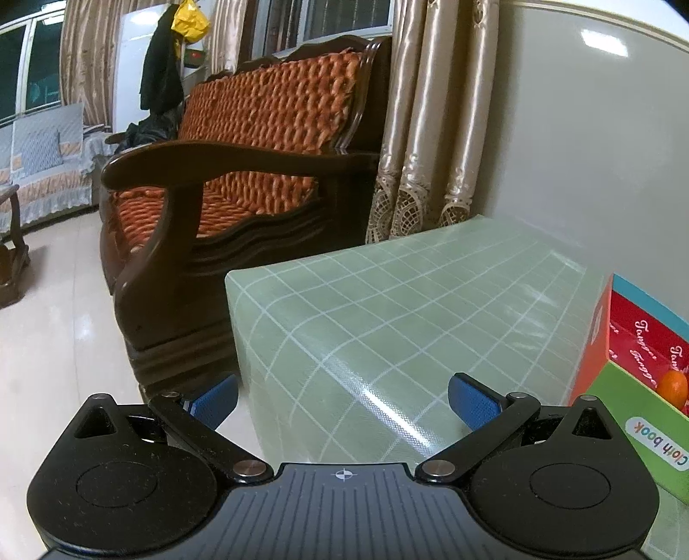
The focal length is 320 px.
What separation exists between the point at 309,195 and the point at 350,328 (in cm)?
58.5

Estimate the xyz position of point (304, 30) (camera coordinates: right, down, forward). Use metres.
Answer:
(-0.169, -1.160, 1.040)

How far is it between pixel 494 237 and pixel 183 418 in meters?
0.54

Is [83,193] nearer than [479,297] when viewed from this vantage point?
No

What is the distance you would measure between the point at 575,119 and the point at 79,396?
1.35m

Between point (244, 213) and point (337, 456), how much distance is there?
0.87 m

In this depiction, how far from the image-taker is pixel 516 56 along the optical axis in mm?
479

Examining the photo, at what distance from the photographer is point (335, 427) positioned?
0.20 metres

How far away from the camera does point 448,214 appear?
66.0cm

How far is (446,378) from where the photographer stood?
0.21 metres

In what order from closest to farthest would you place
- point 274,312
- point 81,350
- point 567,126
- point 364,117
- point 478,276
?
point 274,312 → point 478,276 → point 567,126 → point 364,117 → point 81,350

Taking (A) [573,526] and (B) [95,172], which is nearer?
(A) [573,526]

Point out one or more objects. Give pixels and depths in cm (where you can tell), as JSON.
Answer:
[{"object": "green checked table", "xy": [408, 309], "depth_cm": 28.0}, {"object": "wooden sofa", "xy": [240, 172]}, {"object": "box", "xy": [638, 402]}]

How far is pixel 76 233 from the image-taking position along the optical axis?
1455 mm

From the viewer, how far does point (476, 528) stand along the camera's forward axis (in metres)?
0.04

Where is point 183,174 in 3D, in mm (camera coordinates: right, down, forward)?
(-257, -198, 447)

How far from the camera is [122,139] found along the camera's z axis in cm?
139.8

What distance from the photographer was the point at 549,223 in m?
0.56
